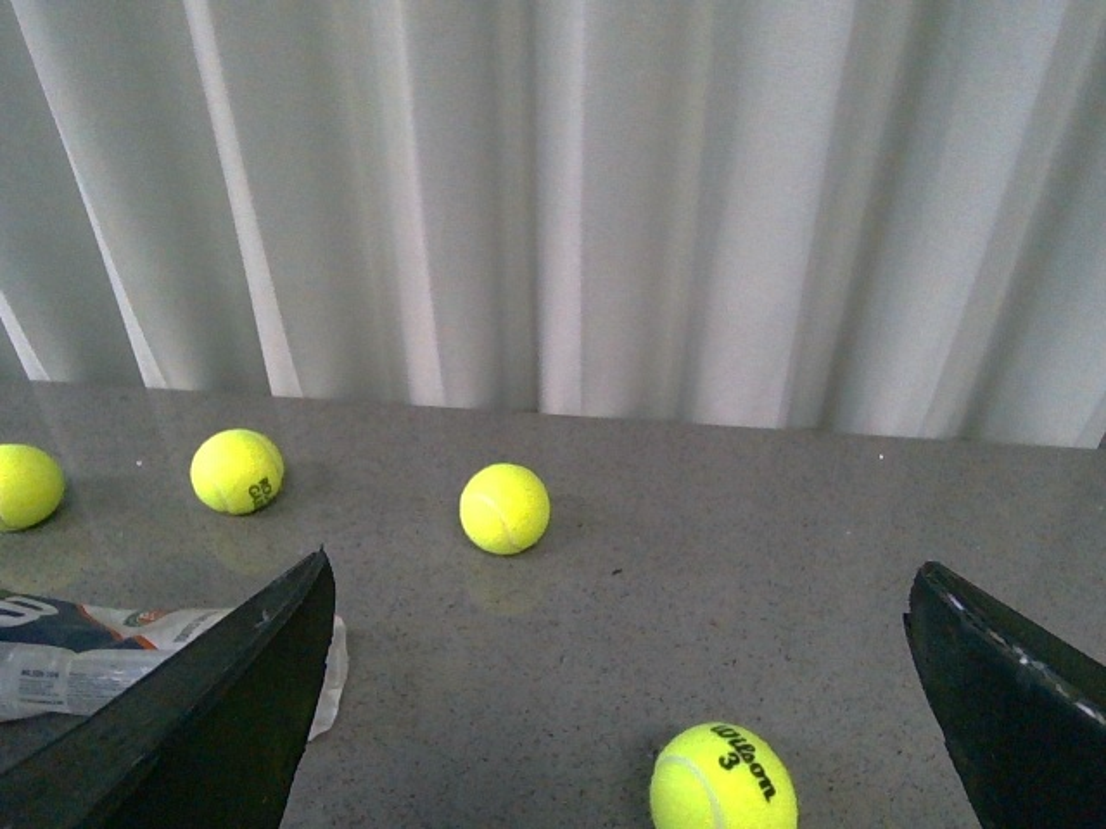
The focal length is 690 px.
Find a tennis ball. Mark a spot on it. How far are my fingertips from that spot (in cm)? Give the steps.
Where the fingertips would meet: pixel (607, 577), depth ≈ 10.0 cm
Tennis ball: pixel (719, 778), depth ≈ 30.5 cm
Ahead = object depth − fingertip depth = 30.5 − 10.0 = 20.5 cm
Right of the fingertips ≈ 6.6 cm
Down from the fingertips ≈ 13.6 cm
Distance = √(ahead² + right² + down²) = √(20.5² + 6.6² + 13.6²) = 25.5 cm
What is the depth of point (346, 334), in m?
0.720
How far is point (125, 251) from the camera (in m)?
0.655
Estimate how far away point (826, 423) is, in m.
0.743
